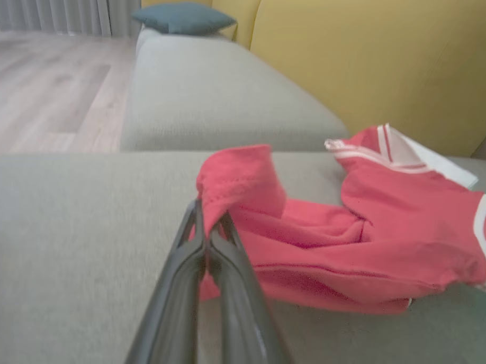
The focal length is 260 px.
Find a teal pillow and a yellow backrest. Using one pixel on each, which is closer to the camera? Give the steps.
Teal pillow: at (185, 18), depth ~ 142.2 cm
Yellow backrest: at (411, 53), depth ~ 53.2 cm
Depths: 53.2 < 142.2
Closer to the camera: yellow backrest
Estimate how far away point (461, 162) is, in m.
0.489
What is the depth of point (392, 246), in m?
0.170
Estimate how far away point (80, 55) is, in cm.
225.9
